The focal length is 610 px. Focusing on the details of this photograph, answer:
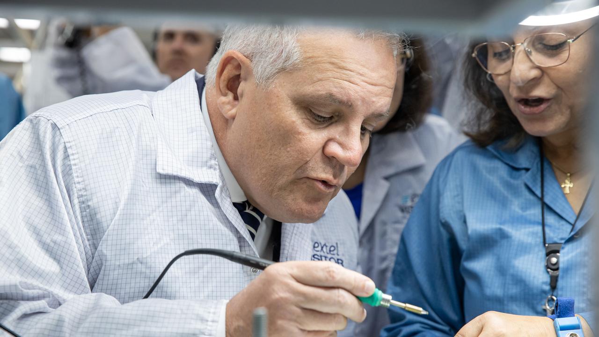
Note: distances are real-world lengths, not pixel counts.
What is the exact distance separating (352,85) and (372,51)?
106 millimetres

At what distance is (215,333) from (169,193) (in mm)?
432

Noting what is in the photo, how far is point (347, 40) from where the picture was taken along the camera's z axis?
1.33m

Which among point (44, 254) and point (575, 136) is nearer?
point (44, 254)

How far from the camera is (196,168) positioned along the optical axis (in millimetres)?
1492

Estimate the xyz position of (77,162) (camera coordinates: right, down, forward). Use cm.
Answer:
(-50, -1, 137)

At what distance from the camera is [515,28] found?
3.64ft

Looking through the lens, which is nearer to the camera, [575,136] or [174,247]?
[174,247]

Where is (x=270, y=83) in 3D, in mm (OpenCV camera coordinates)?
(-67, -196, 1404)

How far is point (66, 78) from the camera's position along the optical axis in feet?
10.3

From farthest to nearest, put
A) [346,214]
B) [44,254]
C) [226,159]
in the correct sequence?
[346,214] > [226,159] > [44,254]

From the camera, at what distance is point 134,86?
3014 mm

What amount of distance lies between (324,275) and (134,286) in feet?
1.58

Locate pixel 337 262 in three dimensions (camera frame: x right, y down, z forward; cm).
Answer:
(11, 28, 182)

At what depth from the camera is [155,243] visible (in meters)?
1.37

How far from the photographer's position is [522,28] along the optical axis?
1.20 metres

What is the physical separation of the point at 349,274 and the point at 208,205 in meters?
0.50

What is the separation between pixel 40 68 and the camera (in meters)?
3.21

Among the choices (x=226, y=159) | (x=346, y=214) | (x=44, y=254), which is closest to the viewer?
(x=44, y=254)

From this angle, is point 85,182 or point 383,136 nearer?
point 85,182

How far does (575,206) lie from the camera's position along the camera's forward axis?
166 cm

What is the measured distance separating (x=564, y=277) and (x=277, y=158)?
0.80 m

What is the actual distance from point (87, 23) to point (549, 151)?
53.2 inches
